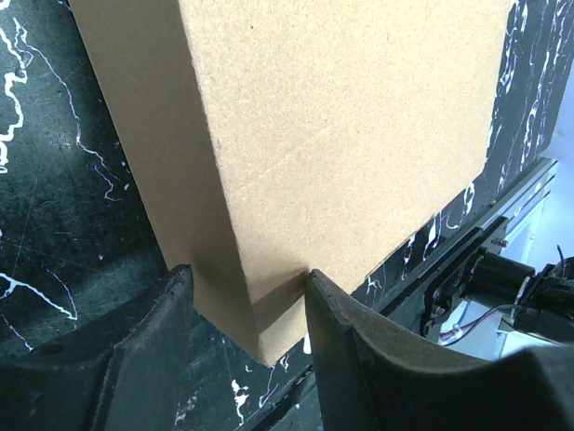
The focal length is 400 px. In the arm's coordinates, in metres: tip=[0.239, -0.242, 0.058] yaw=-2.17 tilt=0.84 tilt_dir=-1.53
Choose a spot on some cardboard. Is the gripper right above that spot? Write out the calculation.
Cardboard: at (300, 109)
Going straight down, the gripper lands at: (246, 275)
Offset right in the picture ≈ 0.006 m
Offset up in the picture ≈ 0.061 m
Picture right, in the arm's axes = (cos(yaw), sin(yaw)) = (cos(-2.17), sin(-2.17)) = (-0.564, -0.826)
Picture up, in the arm's axes = (-sin(yaw), cos(yaw)) = (0.826, -0.564)
Move = offset right × picture right + offset up × picture up = 0.006 × (-0.564, -0.826) + 0.061 × (0.826, -0.564) = (0.047, -0.039) m
New position = tip + move = (0.239, -0.242) + (0.047, -0.039) = (0.286, -0.281) m
Length of the move = √(0.047² + (-0.039)²) = 0.061 m
Lined up (within 0.02 m)? 0.061 ≥ 0.02, so no
